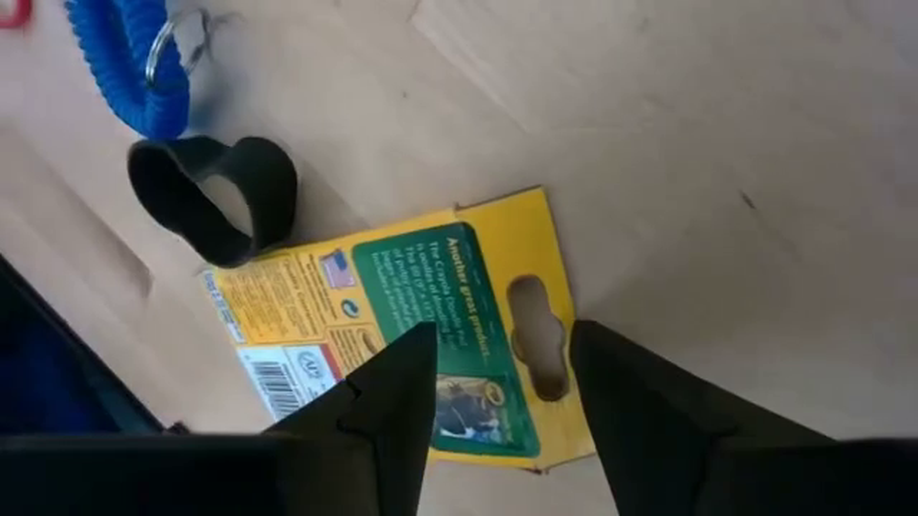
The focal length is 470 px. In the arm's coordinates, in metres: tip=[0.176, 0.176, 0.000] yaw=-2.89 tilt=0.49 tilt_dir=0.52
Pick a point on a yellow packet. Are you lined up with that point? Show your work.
Yellow packet: pixel (462, 316)
Spot straight below the gripper: (506, 338)
Offset right in the picture ≈ -0.010 m
Offset up in the picture ≈ 0.005 m
Picture right, in the arm's axes = (cos(yaw), sin(yaw)) = (cos(-2.89), sin(-2.89)) = (-0.969, -0.249)
Picture up, in the arm's axes = (-sin(yaw), cos(yaw)) = (0.249, -0.969)
Move = offset right × picture right + offset up × picture up = -0.010 × (-0.969, -0.249) + 0.005 × (0.249, -0.969) = (0.011, -0.002) m
Goal = tip + move = (0.176, 0.176) + (0.011, -0.002) = (0.187, 0.174) m
Length of the move = √(0.011² + (-0.002)²) = 0.011 m
Lined up (within 0.02 m)? 0.011 < 0.02, so yes
